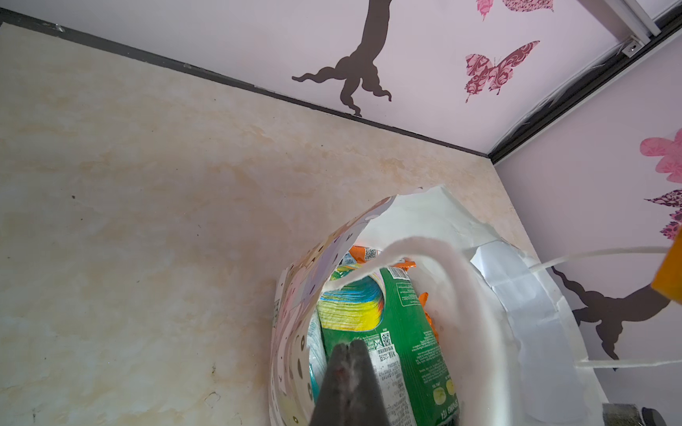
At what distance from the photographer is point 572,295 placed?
721mm

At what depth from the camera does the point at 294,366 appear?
132mm

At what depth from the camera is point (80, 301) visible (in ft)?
0.927

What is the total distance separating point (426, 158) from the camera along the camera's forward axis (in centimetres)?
70.0

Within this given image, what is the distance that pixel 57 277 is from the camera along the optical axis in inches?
11.13

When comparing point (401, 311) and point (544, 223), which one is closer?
point (401, 311)

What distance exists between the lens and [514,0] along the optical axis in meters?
0.518

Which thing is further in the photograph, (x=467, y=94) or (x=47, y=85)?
(x=467, y=94)

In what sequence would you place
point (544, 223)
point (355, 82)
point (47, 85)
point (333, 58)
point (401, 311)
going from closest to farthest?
point (401, 311)
point (47, 85)
point (333, 58)
point (355, 82)
point (544, 223)

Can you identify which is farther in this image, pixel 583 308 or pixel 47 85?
pixel 583 308

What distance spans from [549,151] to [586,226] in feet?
0.740

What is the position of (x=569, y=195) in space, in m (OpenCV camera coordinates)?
(0.646, -0.046, 0.729)

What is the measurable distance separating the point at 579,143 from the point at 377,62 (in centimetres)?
61.3

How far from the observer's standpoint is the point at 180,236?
0.352m

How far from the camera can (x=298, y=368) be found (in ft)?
0.423

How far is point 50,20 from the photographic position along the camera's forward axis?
41.1 centimetres

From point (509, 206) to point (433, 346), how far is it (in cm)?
70.6

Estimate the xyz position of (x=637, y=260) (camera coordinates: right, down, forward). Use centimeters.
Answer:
(70.7, 10.7, 61.4)

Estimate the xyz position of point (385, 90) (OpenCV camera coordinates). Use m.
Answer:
(0.110, -0.281, 0.642)

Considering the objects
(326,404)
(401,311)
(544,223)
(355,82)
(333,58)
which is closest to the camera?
(326,404)

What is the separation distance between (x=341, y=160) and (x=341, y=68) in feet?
0.629

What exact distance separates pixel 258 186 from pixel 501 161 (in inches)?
33.11

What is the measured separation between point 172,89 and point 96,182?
19.3 cm
